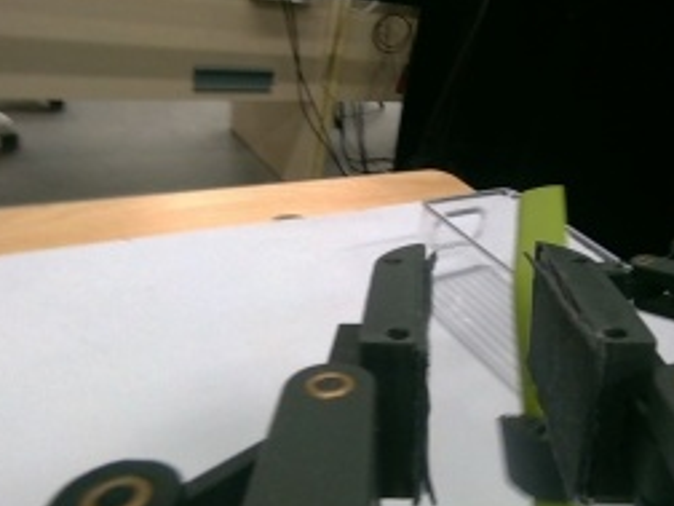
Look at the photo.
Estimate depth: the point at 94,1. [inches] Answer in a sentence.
Looking through the camera, the point at 94,1 is about 51.6 in away.
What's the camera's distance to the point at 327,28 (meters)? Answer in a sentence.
The distance between the lens and the point at 327,28 is 1.585 m.
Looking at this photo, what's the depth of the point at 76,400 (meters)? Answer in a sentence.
Looking through the camera, the point at 76,400 is about 0.314 m away.
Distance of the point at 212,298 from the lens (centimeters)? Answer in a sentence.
Seen from the camera, the point at 212,298 lies at a depth of 39.9 cm.
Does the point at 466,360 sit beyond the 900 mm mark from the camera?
No
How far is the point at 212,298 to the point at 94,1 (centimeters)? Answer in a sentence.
In the real scene, the point at 212,298 and the point at 94,1 are separated by 115.1 cm, point to point.
